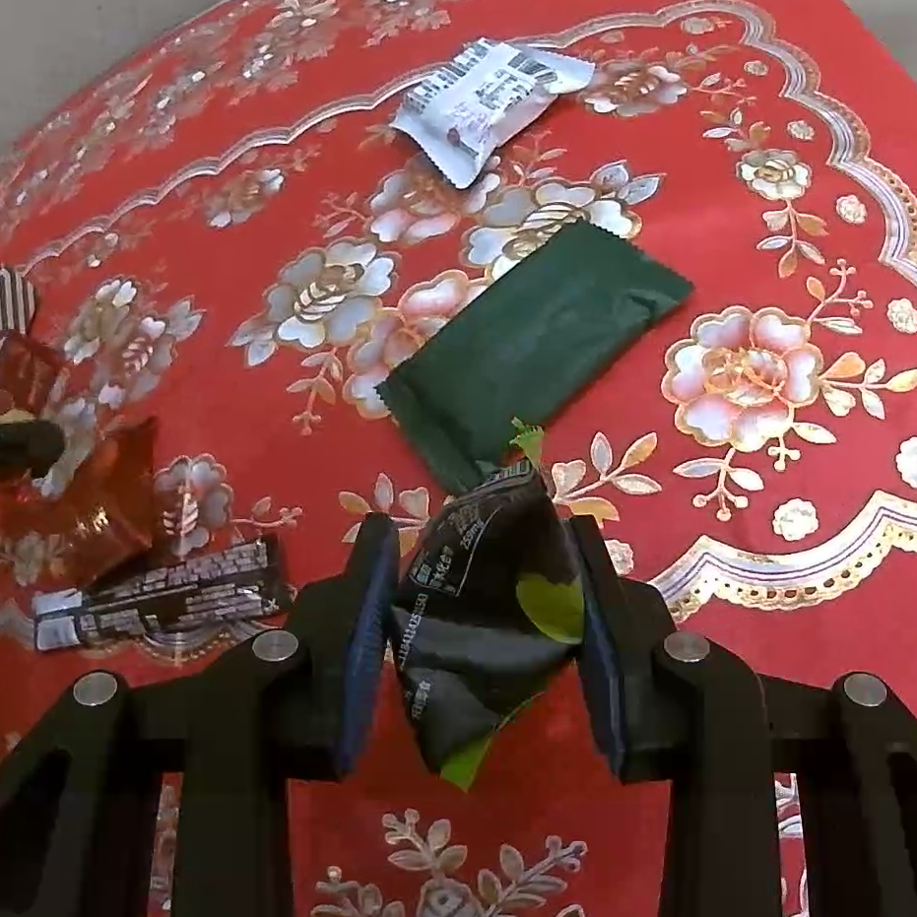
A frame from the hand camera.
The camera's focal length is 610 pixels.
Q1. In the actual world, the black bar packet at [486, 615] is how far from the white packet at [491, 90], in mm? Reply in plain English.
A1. The black bar packet at [486, 615] and the white packet at [491, 90] sit about 208 millimetres from each other.

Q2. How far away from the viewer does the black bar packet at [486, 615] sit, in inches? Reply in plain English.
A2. The camera is separated from the black bar packet at [486, 615] by 4 inches.

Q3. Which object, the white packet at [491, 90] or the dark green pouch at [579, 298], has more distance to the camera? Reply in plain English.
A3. In this photo, of the white packet at [491, 90] and the dark green pouch at [579, 298], the more distant one is the white packet.

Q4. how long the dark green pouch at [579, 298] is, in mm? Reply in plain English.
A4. The span of the dark green pouch at [579, 298] along its longest direction is 94 millimetres.

